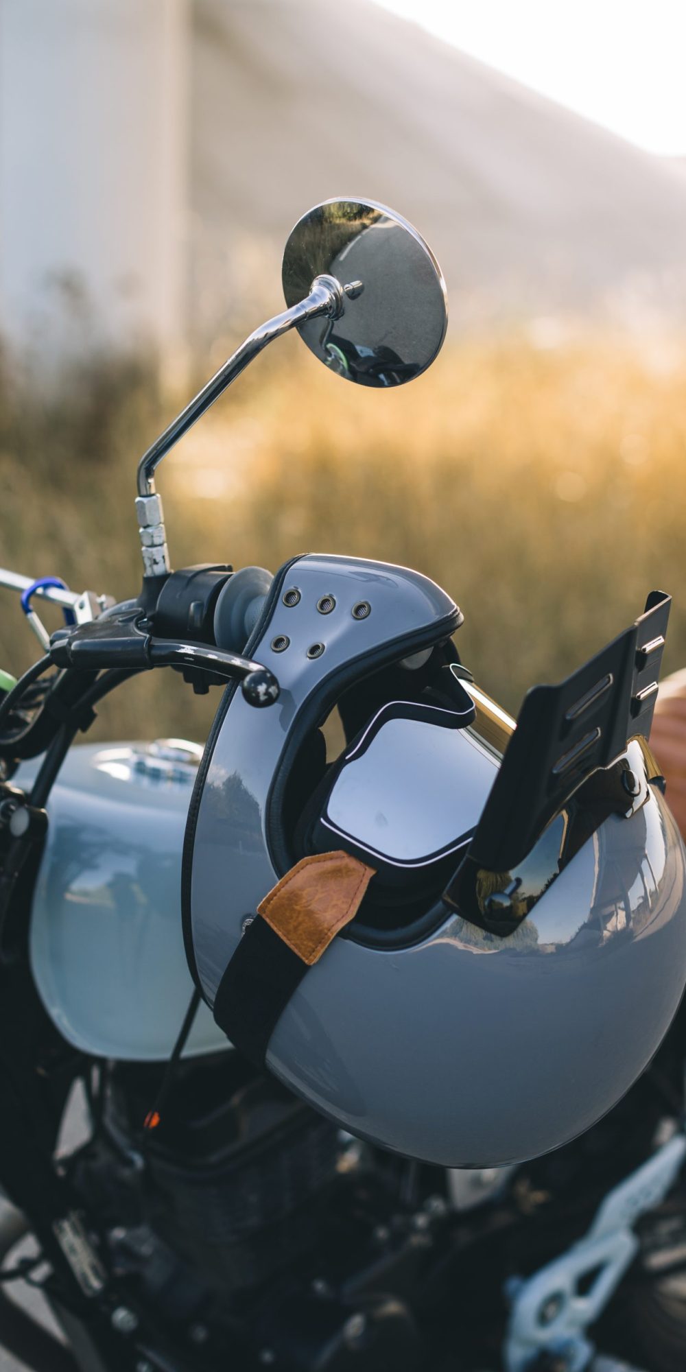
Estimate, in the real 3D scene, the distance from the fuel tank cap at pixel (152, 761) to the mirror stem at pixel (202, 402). 341mm.
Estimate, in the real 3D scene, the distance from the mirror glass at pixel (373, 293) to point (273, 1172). 579mm.
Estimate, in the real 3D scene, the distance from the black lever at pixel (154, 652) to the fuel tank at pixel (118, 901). 220mm.
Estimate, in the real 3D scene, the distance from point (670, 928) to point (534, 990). 89mm.
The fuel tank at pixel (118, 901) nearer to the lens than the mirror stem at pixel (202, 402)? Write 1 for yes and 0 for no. 0
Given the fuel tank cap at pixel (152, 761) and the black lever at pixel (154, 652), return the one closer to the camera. The black lever.
